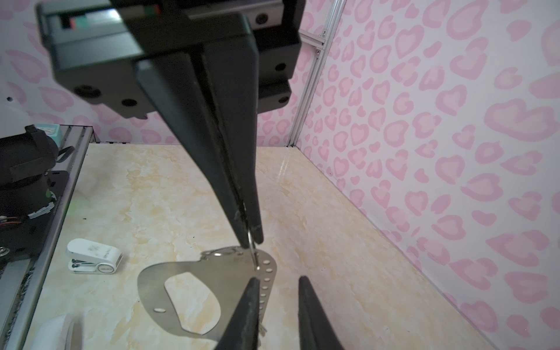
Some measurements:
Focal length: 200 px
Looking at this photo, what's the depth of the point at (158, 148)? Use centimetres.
60.1 cm
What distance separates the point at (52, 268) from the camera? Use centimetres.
29.3 cm
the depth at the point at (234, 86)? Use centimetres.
7.7 cm
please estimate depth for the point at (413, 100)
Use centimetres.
53.7 cm
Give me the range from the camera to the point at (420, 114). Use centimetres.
52.4 cm
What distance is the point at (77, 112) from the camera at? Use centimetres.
55.1 cm
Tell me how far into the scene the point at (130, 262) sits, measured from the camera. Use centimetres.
32.9 cm
